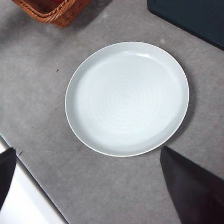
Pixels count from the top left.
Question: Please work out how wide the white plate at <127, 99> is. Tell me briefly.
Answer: Around 186 mm, I'd say.

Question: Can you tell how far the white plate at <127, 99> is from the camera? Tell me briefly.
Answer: Looks like 364 mm.

